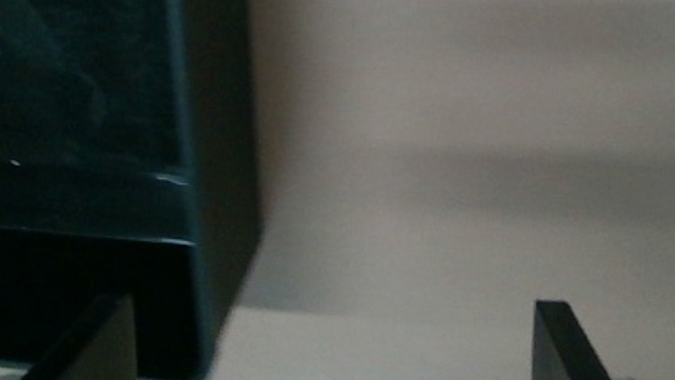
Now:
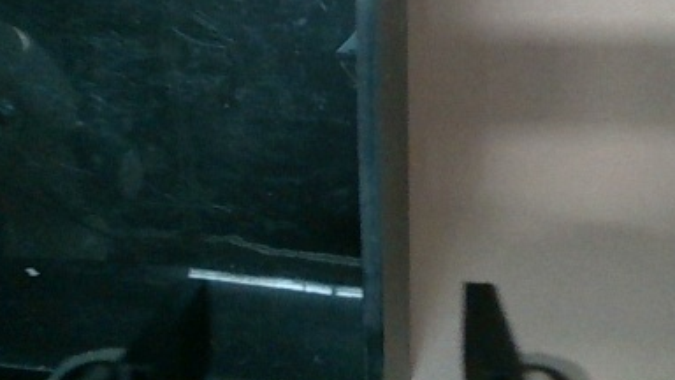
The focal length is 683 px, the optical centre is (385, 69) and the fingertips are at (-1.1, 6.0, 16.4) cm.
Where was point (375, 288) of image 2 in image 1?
[191, 173]
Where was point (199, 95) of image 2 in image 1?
[122, 47]
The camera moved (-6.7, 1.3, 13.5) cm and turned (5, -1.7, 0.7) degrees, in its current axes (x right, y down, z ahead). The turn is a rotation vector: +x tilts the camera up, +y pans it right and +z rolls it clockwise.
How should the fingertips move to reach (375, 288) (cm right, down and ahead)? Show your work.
In image 1: (191, 173)
Lens distortion: small
Without the rotation = (191, 173) rotated by (-5, 1.7, -0.7) degrees = (211, 236)
Shift in x = 211 - 375 = -164 px
Pixels from centre = 211 - 385 = -174 px
Depth = (focal length · move right - pixels from centre · move ahead) / shift = (683 · (-6.7) - (-174) · 13.5) / (-164) = (-4576.1 - (-2349)) / (-164) = -2227.1 / (-164) = 13.6 cm
Right of the camera = (x - centre x) · depth / focal length = (375 - 385) · 13.6 / 683 = -0.2 cm
Down from the camera = (y - centre y) · depth / focal length = (288 - 69) · 13.6 / 683 = 4.4 cm
Offset = (right, down, depth) - fingertips = (-0.2, 4.4, 13.6) - (-1.1, 6.0, 16.4) = (0.9, -1.6, -2.8) cm
Would the fingertips close on that exact spot? no
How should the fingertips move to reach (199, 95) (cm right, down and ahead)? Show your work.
In image 1: (122, 47)
Lens distortion: small
Without the rotation = (122, 47) rotated by (-5, 1.7, -0.7) degrees = (145, 110)
Shift in x = 145 - 199 = -54 px
Pixels from centre = 145 - 385 = -240 px
Depth = (focal length · move right - pixels from centre · move ahead) / shift = (683 · (-6.7) - (-240) · 13.5) / (-54) = (-4576.1 - (-3240)) / (-54) = -1336.1 / (-54) = 24.7 cm
Right of the camera = (x - centre x) · depth / focal length = (199 - 385) · 24.7 / 683 = -6.7 cm
Down from the camera = (y - centre y) · depth / focal length = (95 - 69) · 24.7 / 683 = 0.9 cm
Offset = (right, down, depth) - fingertips = (-6.7, 0.9, 24.7) - (-1.1, 6.0, 16.4) = (-5.6, -5.1, 8.3) cm
Would the fingertips close on that exact spot? no
